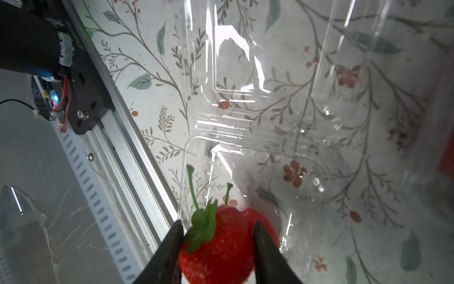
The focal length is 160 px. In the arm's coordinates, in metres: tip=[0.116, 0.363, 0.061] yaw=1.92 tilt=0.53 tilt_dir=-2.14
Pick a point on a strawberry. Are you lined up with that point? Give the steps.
Strawberry: at (220, 248)
Going straight down, the gripper lands at: (221, 230)
Error right in the image ~ 0.005 m
Error up in the image ~ 0.003 m
Image right, in the arm's axes = (cos(yaw), sin(yaw)) = (cos(1.92), sin(1.92)) = (-0.342, 0.940)
Image up, in the arm's axes = (-sin(yaw), cos(yaw)) = (-0.940, -0.342)
Move = error right * image right + error up * image up = 0.005 * (-0.342, 0.940) + 0.003 * (-0.940, -0.342) = (-0.005, 0.004) m
New position = tip + move = (0.116, 0.363) + (-0.005, 0.004) = (0.111, 0.367) m
Length of the move = sqrt((-0.005)**2 + 0.004**2) = 0.006 m
Lined up (within 0.02 m)? 0.006 < 0.02, so yes
